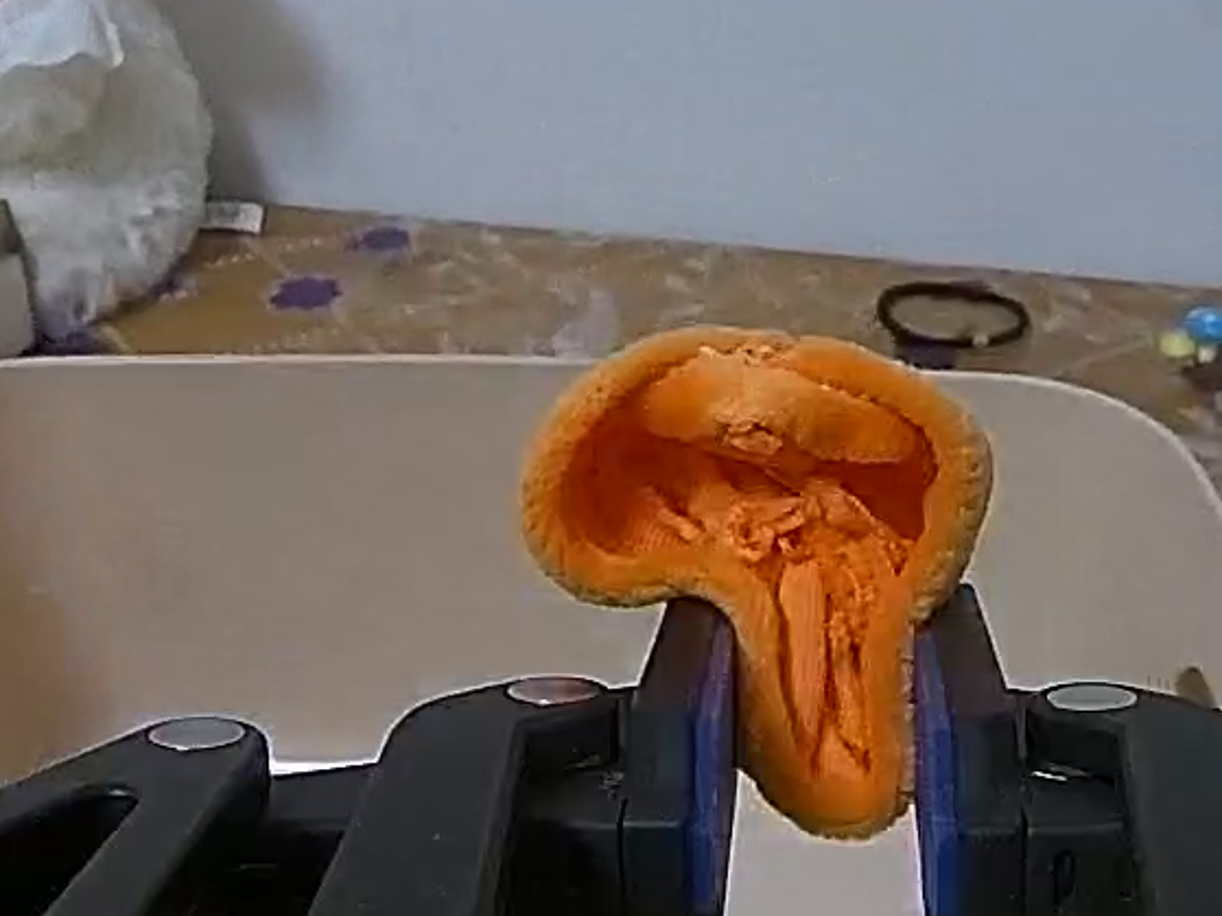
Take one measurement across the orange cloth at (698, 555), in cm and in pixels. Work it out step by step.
Real size: about 3.6 cm
Endpoints: (520, 509), (929, 615)
Size in pixels = sqrt((929 - 520)^2 + (615 - 509)^2) = 423 px
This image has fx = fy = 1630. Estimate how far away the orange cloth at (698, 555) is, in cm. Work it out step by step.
Depth = focal length * real size / size in pixels = 1630 * 3.6 / 423 = 13.9 cm
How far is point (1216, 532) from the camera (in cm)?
32.3
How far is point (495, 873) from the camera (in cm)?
7.6
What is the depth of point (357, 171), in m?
0.71
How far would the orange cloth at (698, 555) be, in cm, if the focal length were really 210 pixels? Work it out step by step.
Depth = focal length * real size / size in pixels = 210 * 3.6 / 423 = 1.8 cm
